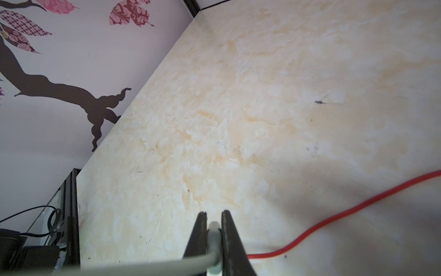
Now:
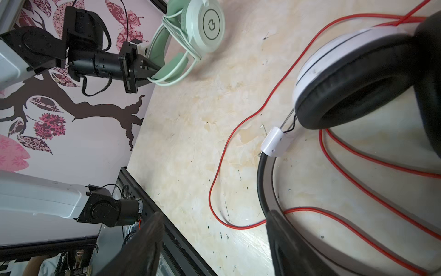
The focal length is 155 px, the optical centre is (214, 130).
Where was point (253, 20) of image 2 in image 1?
[303, 61]
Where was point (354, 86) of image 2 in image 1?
moved
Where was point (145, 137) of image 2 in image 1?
[110, 147]
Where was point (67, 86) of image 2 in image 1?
[20, 48]
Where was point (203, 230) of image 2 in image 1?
out of view
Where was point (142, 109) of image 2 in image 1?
[121, 105]
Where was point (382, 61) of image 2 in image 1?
moved
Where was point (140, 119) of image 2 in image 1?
[116, 116]
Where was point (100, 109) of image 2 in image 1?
[62, 91]
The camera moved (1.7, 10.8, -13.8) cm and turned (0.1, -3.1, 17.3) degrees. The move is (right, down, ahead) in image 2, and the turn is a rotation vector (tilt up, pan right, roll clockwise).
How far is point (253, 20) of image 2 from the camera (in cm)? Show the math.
In image 1: (303, 61)
Lens distortion: small, but non-square pixels can throw off triangulation
Depth by eye ≈ 35.8 cm
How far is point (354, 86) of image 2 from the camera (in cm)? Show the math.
In image 1: it moved, so can't triangulate
Depth by eye ≈ 11.9 cm
